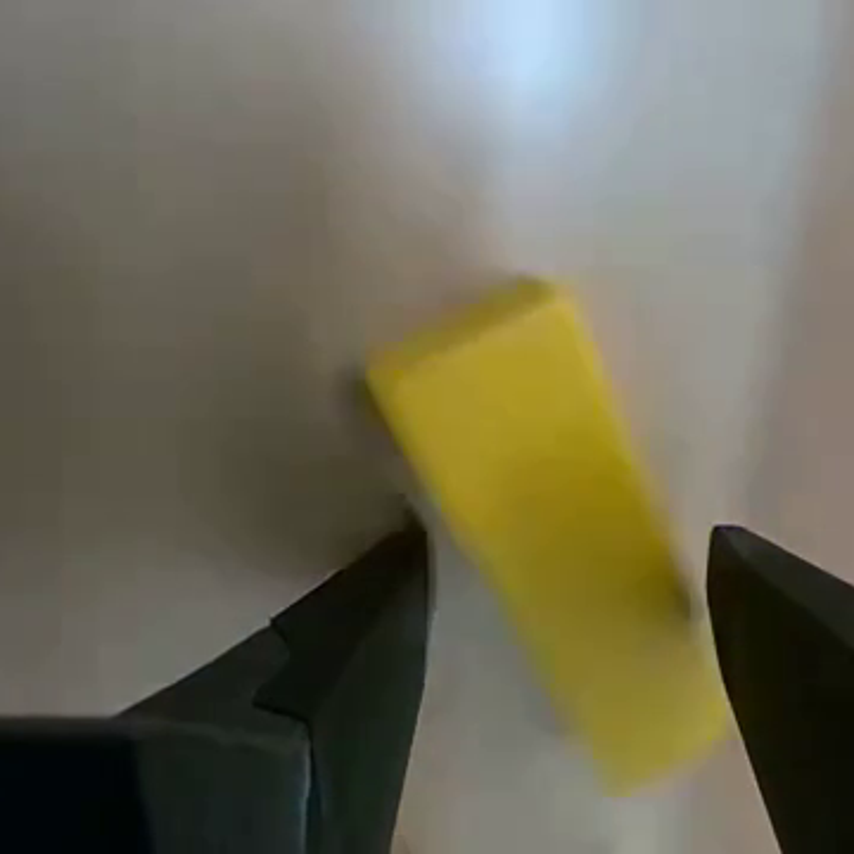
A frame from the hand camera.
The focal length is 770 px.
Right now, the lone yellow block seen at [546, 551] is 0.5 in from the gripper tips.
